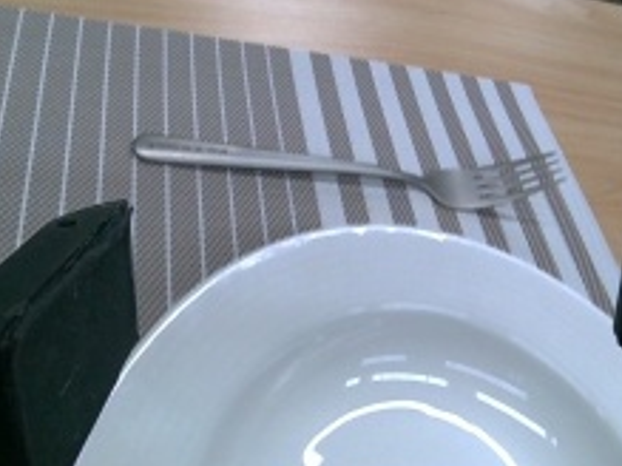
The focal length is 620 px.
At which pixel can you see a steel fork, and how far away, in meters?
(347,166), 0.274 meters

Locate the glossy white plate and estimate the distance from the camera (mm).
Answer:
[404, 402], 211 mm

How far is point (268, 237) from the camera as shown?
24.6cm

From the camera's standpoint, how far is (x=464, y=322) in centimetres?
21.5

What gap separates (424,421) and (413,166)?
127 millimetres

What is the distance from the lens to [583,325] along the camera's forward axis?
22.2 cm

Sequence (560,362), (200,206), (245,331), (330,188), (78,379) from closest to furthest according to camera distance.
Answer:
(78,379), (245,331), (560,362), (200,206), (330,188)

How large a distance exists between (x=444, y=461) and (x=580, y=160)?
0.203 metres

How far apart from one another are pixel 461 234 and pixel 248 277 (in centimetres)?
12.2

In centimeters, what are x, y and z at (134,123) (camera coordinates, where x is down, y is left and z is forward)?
(-4.6, 7.4, 26.0)

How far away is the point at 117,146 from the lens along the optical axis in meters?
0.251

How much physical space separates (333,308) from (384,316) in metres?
0.019

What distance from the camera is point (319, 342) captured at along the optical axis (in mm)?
197

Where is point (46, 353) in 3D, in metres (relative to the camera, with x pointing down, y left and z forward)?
(0.013, 0.029, 0.069)

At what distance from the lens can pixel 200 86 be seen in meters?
0.283

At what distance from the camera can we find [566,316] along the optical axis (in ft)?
0.729

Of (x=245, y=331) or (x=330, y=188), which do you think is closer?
(x=245, y=331)

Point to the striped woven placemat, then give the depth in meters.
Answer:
(75,103), 0.257 meters

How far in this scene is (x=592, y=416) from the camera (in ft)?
0.689
